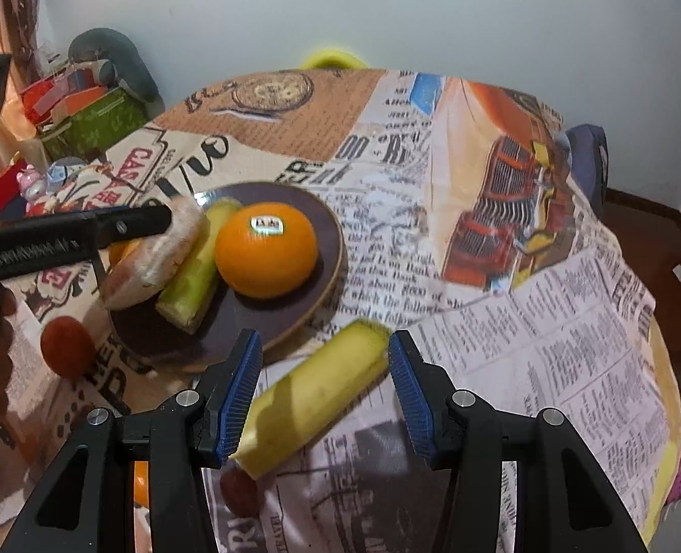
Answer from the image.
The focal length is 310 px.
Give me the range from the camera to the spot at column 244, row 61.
105.1 cm
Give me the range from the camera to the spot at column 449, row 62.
93.7 cm
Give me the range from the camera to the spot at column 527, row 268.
20.7 cm
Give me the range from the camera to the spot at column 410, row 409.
8.5 cm
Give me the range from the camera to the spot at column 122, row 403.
16.2 cm
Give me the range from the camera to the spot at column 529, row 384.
15.5 cm
